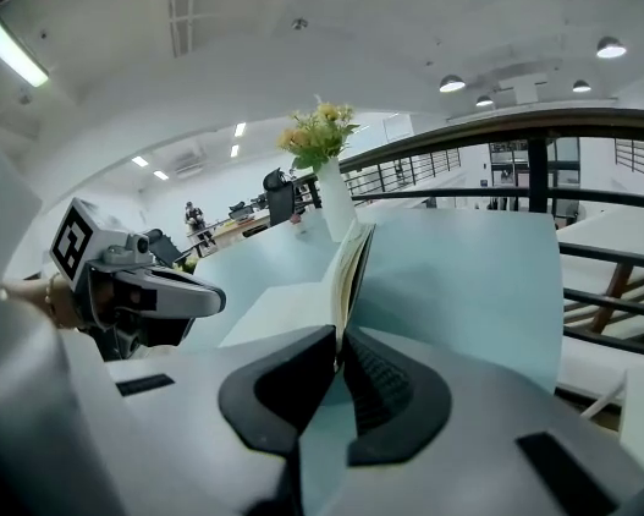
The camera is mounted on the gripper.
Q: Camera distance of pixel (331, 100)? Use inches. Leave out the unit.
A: 100.9
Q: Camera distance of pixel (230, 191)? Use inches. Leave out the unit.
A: 188.1
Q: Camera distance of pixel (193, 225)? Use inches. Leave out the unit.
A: 150.2
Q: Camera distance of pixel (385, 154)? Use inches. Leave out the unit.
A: 27.6
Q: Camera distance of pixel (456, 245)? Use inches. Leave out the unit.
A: 12.8
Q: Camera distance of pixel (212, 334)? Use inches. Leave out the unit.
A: 12.9
